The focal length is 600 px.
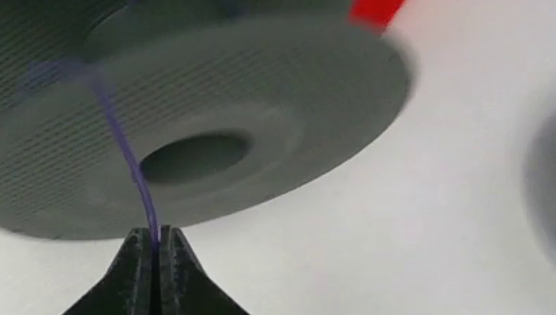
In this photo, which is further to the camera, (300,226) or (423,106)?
(423,106)

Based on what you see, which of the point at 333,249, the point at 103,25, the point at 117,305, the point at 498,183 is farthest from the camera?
the point at 498,183

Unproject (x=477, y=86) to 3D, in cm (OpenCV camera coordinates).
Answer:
(15.6, -5.7, 51.9)

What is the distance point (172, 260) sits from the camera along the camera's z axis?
11.3cm

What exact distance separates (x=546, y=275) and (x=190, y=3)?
345mm

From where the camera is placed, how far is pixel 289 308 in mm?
419

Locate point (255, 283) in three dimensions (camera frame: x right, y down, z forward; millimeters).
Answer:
(-17, 88, 422)

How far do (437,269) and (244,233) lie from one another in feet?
0.45

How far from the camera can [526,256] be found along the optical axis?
1.515 feet

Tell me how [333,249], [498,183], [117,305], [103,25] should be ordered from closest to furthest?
[117,305] < [103,25] < [333,249] < [498,183]

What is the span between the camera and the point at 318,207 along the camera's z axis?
1.489 feet

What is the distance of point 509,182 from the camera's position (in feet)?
1.59

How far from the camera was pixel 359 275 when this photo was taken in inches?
17.19

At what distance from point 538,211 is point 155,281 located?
1.398 ft

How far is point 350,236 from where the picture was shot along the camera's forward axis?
1.469 ft

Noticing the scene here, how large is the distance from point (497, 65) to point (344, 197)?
0.587 ft

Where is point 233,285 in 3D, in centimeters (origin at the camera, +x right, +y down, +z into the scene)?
(-3.2, 8.9, 41.9)

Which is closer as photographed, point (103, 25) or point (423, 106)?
point (103, 25)

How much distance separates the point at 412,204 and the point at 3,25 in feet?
1.10

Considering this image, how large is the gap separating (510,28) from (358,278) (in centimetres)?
26.3

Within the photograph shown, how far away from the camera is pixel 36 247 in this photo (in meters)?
0.41

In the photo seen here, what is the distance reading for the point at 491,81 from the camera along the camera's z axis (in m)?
0.52

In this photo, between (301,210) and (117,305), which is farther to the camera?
(301,210)
